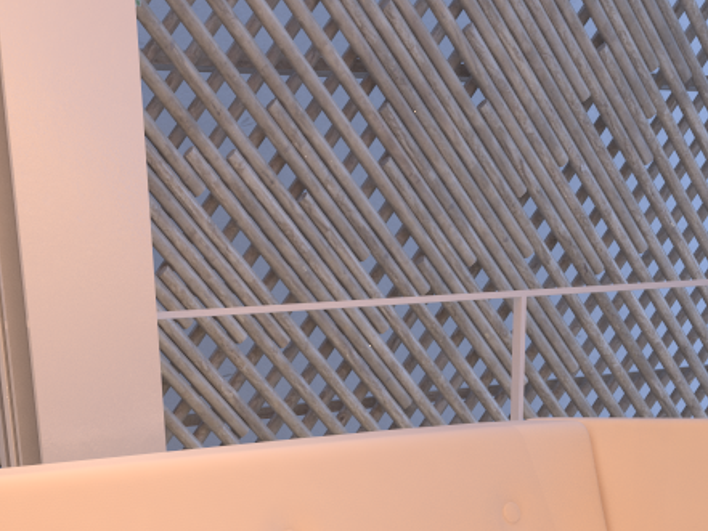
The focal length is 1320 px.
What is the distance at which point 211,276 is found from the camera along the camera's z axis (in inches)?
138

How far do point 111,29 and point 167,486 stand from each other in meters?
0.58

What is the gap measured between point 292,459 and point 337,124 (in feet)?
8.37

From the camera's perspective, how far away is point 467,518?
132 cm

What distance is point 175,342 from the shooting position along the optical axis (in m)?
3.44

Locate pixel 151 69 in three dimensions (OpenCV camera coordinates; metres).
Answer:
(-0.46, -0.40, 3.45)

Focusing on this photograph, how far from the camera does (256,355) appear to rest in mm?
3635

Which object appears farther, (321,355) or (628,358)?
(628,358)

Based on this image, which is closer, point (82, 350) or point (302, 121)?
point (82, 350)

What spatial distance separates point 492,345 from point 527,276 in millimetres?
204

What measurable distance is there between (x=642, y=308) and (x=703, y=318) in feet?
1.14

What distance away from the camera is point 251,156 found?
11.8 ft

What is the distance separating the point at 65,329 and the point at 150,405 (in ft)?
0.41

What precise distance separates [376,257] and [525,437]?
2.45 meters

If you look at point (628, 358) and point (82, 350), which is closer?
point (82, 350)

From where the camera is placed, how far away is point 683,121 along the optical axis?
460cm

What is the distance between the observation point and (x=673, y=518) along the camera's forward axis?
4.35ft

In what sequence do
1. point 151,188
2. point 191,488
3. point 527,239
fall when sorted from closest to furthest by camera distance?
1. point 191,488
2. point 151,188
3. point 527,239

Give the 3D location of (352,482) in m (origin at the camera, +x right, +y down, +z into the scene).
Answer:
(0.00, 0.18, 1.27)

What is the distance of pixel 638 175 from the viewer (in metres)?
4.40

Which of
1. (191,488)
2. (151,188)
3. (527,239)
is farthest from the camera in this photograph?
(527,239)

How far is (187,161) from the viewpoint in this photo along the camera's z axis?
3506 millimetres

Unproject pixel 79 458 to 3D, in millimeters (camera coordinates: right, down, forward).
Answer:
(-298, 184, 1531)
